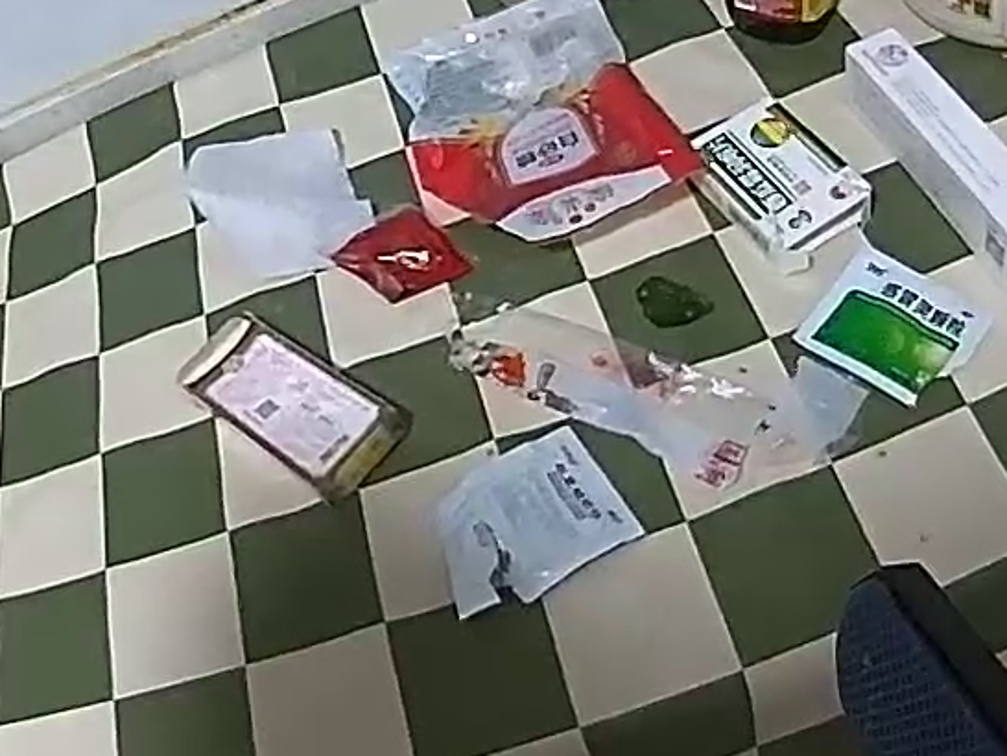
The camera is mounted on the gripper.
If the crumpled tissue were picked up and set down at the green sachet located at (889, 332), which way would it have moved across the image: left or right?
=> Right
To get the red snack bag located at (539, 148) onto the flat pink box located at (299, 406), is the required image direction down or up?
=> Down
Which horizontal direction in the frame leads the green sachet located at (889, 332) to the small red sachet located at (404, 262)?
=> Left
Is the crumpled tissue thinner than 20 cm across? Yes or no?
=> Yes
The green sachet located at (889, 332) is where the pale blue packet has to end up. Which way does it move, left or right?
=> Right
